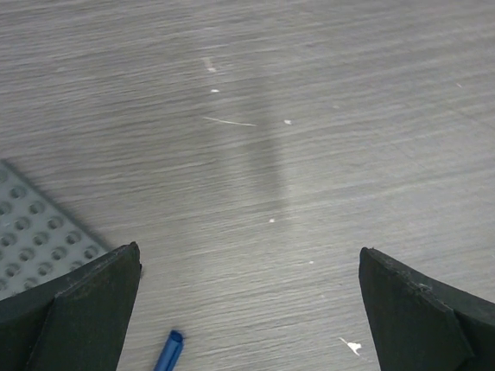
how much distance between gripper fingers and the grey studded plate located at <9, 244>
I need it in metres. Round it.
0.21 m

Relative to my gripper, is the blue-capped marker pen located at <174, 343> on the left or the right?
Left

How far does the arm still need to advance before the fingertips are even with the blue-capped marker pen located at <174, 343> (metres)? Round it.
0.02 m

